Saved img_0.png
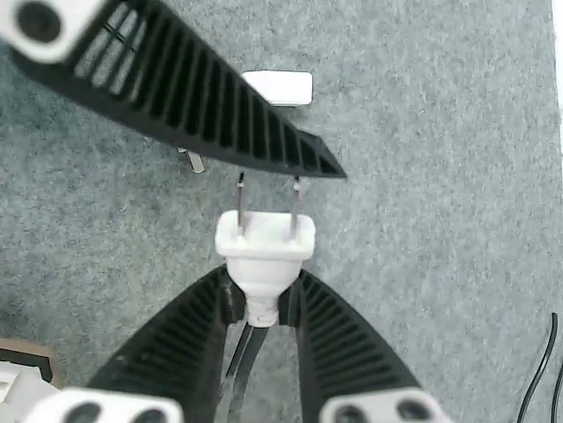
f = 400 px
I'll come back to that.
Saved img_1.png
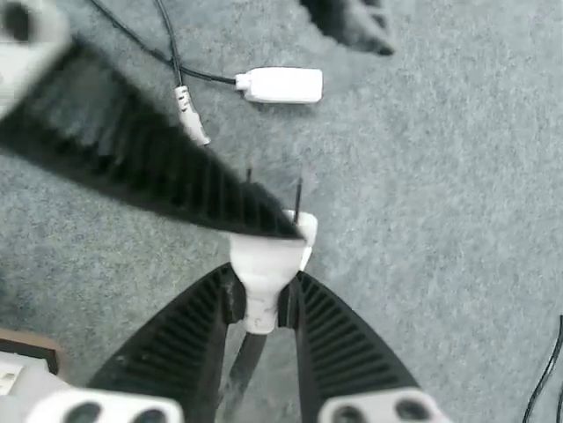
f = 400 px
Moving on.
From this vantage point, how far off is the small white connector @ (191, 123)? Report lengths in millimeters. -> It's 261 millimetres away.
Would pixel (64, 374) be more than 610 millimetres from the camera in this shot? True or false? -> false
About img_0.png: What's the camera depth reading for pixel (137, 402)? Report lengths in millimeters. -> Depth: 73 millimetres.
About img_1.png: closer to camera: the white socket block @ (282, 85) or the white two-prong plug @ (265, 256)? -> Looks like the white two-prong plug.
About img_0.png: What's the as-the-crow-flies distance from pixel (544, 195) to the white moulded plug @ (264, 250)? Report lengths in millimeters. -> About 415 millimetres apart.
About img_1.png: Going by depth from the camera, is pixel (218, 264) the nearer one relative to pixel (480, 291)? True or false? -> true
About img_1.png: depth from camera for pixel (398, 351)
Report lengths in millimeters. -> The camera is 349 millimetres from pixel (398, 351).
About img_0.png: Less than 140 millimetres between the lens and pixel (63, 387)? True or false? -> false
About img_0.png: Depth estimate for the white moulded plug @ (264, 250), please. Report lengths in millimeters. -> The depth is 105 millimetres.
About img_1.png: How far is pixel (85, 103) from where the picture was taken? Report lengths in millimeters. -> I'd say 69 millimetres.
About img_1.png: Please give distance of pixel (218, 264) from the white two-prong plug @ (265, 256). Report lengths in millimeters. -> Roughly 174 millimetres in a straight line.
